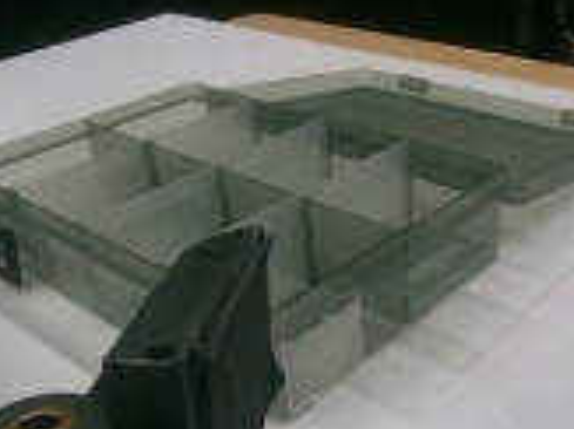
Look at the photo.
Prompt: I'd like to know which is nearer the camera: point (487, 325) or point (544, 15).
Response: point (487, 325)

Prompt: Quick one: depth of point (44, 117)? Give it in m. Just the number.
Response: 0.515

Prompt: Distance from point (191, 381) to point (103, 121)? Give it in m. Just the number.
Response: 0.328

Prompt: What's the distance to point (103, 121) from the camera position? Give it in m. Just the number.
Response: 0.386

Prompt: What is the distance between point (44, 117) and point (142, 247), measured point to point? Give it in m. Just the number.
Response: 0.249

Prompt: Estimate how far from the lens point (142, 247) is. Give it in m. Just the number.
Response: 0.298

Prompt: Does point (494, 15) appear closer to the camera than point (191, 381) in this picture?
Response: no

